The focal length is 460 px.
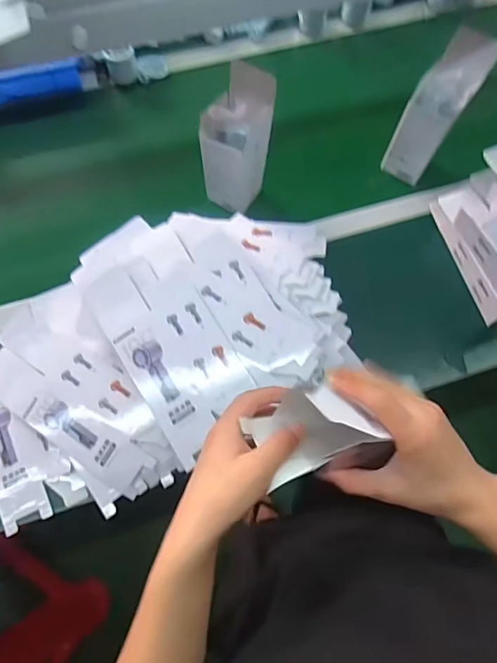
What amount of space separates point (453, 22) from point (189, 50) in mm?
516

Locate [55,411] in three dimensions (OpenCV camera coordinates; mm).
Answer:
(-279, 115, 667)

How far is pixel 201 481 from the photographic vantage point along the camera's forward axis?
0.394 m

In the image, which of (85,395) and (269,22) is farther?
(269,22)

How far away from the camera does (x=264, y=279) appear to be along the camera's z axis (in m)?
0.667

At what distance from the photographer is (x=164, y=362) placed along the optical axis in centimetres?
62.5

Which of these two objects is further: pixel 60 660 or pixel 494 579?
pixel 60 660

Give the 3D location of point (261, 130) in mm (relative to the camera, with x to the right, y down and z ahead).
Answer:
(19, -298, 684)

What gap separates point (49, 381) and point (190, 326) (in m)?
0.230

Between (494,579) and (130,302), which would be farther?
(130,302)

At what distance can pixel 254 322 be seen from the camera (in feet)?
2.066

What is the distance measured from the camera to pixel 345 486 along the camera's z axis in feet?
1.369

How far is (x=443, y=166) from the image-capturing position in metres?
1.067

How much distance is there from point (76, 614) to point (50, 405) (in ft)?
2.455

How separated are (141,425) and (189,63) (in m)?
0.707

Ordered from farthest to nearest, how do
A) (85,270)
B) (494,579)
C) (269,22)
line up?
(269,22) > (85,270) > (494,579)

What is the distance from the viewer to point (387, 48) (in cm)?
90.3

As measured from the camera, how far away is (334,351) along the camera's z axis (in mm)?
669

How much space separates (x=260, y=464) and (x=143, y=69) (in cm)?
78.7

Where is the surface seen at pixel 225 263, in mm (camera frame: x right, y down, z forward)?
(-33, -99, 664)

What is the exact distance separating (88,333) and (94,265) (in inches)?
3.92

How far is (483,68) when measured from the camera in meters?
0.661

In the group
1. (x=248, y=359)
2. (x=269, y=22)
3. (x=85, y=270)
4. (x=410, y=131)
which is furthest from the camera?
(x=269, y=22)
